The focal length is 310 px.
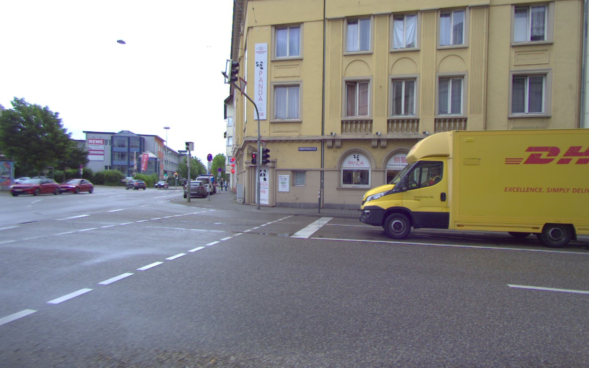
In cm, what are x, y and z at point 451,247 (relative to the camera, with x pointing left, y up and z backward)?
(-367, -143, -726)

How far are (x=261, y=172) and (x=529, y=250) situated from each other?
14.0 m

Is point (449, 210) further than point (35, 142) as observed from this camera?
No

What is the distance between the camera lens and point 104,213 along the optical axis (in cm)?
1272

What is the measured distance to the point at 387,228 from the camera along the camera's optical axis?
846 centimetres

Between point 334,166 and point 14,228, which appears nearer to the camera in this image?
point 14,228

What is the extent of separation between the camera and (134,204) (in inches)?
664

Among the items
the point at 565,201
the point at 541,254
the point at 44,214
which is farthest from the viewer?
the point at 44,214

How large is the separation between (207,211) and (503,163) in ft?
38.1

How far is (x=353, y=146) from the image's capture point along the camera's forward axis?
16626 mm

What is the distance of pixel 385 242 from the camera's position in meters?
7.78

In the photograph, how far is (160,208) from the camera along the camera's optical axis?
15.1m

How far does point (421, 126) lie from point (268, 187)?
8610mm

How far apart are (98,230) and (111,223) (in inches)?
58.0

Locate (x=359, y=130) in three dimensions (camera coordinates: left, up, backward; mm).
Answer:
(-3445, 2721, -16496)

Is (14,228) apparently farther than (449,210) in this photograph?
Yes

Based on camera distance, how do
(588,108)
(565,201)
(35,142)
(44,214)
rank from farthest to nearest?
1. (35,142)
2. (588,108)
3. (44,214)
4. (565,201)

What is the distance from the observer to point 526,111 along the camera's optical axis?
15.0 m

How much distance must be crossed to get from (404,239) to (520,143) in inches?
143

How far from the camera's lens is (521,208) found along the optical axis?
304 inches

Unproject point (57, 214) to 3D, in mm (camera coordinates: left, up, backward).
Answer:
(8930, -1092, -12054)

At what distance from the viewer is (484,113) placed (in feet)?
49.9

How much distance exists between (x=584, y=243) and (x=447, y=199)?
12.1 feet
